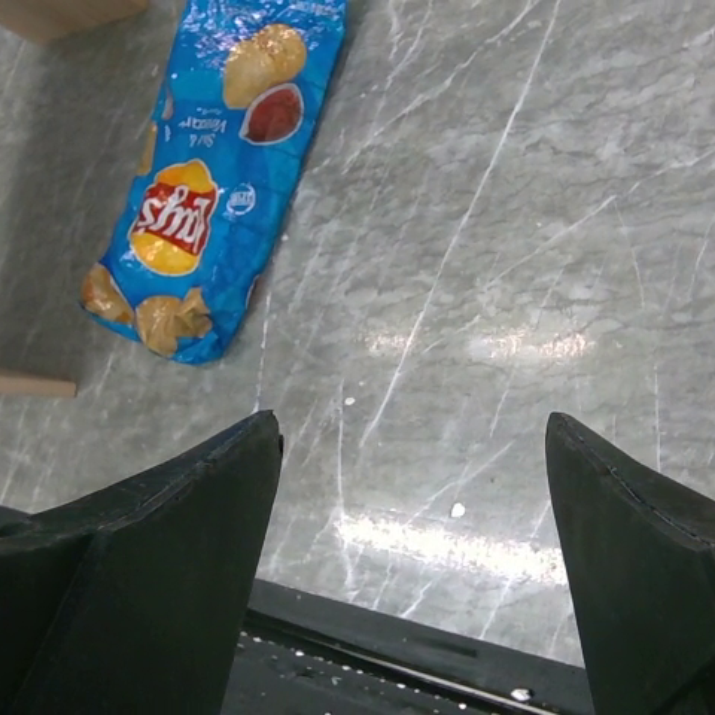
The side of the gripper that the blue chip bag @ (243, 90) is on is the left.
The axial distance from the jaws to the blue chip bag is 38 cm.
